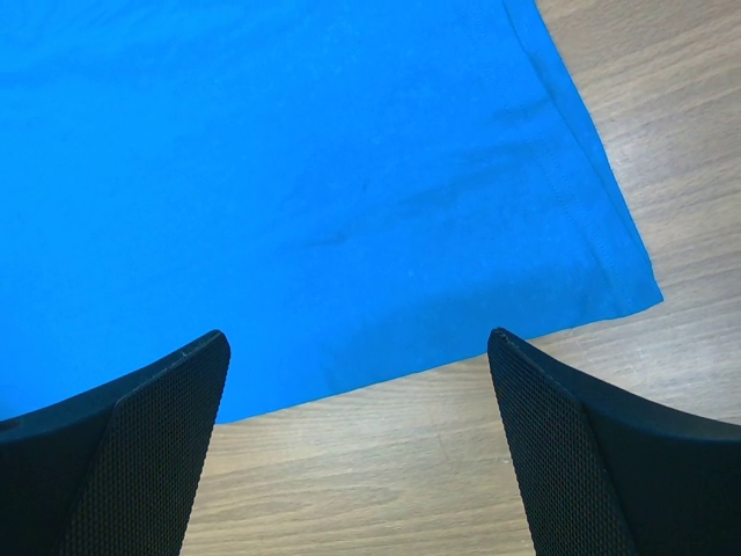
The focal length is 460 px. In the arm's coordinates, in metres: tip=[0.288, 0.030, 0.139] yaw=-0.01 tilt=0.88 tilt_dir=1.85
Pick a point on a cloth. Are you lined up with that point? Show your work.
Cloth: pixel (351, 185)
Where the gripper would land if lowered straight down: (433, 306)
Gap right in the picture ~ -0.049 m
Gap up in the picture ~ 0.074 m
Picture right, in the arm's axes = (cos(yaw), sin(yaw)) = (cos(-0.01), sin(-0.01)) = (1.000, -0.010)
Picture up, in the arm's axes = (-sin(yaw), cos(yaw)) = (0.010, 1.000)
Move = gap right * picture right + gap up * picture up = -0.049 * (1.000, -0.010) + 0.074 * (0.010, 1.000) = (-0.048, 0.074) m
Goal = tip + move = (0.288, 0.030) + (-0.048, 0.074) = (0.240, 0.104) m
Distance to move = sqrt((-0.048)**2 + 0.074**2) = 0.088 m
Lined up (within 0.02 m)? 0.088 >= 0.02, so no
